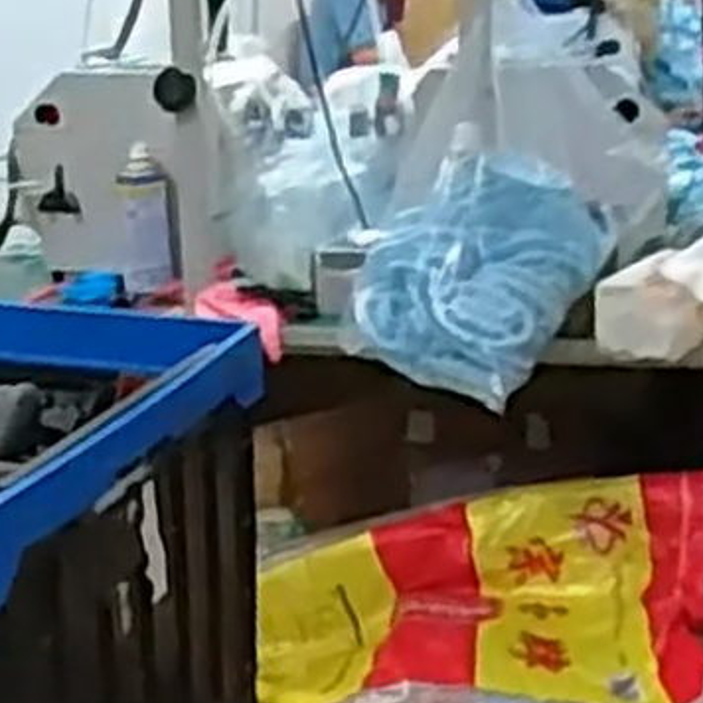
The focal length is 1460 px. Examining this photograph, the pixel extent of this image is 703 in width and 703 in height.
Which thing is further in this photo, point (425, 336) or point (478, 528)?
point (478, 528)

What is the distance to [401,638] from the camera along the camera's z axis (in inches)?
63.13

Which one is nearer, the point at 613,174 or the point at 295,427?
the point at 613,174

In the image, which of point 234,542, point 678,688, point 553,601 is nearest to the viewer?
point 234,542

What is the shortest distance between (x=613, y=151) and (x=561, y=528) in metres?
0.420

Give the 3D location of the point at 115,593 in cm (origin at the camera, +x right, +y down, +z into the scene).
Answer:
(-17.7, 18.2, 108.0)

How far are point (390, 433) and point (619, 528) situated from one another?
397 mm

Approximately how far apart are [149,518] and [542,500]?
672 mm

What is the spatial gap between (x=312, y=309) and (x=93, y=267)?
32.3cm

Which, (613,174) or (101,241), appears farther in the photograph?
(101,241)

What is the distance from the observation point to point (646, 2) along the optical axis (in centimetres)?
267.5

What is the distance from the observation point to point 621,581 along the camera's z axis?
1.629 meters

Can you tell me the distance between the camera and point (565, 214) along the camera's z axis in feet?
5.041

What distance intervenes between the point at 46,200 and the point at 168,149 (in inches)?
8.08

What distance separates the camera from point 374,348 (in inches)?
61.03

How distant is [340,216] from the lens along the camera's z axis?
1775mm

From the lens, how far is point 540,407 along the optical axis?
8.537ft

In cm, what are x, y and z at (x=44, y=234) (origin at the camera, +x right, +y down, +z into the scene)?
(-39.6, -15.2, 186.7)

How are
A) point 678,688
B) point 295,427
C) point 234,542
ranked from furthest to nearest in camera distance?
point 295,427 > point 678,688 > point 234,542

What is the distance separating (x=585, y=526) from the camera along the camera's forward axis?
1.656 m

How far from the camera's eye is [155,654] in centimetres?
115.4

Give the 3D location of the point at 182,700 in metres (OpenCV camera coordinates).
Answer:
(-0.143, 0.295, 1.218)

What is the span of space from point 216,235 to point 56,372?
52.6 cm
